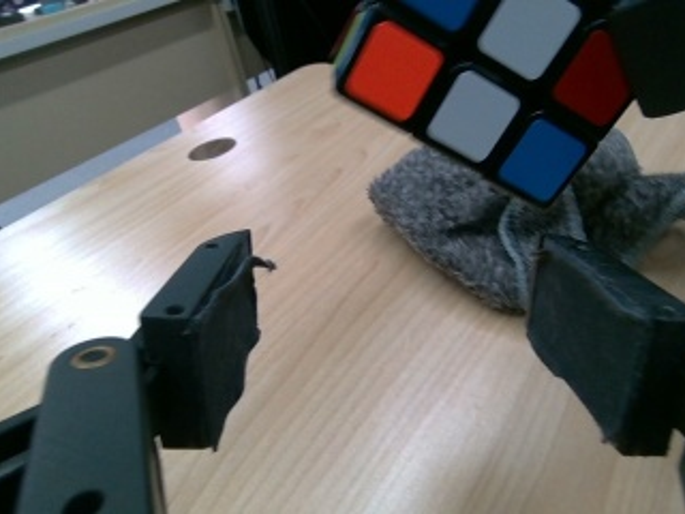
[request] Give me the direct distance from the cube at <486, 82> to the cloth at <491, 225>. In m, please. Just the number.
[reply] 0.104
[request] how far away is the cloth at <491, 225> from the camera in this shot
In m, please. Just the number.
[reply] 0.228
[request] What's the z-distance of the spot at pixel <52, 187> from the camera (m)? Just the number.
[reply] 1.446
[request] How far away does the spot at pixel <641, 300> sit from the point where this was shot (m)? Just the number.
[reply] 0.072
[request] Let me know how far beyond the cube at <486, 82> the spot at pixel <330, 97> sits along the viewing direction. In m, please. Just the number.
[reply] 0.385
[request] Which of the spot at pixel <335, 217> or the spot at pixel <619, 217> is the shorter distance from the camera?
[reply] spot at pixel <619, 217>
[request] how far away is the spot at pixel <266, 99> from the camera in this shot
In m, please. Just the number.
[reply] 0.562
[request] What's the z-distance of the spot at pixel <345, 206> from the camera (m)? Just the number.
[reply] 0.325
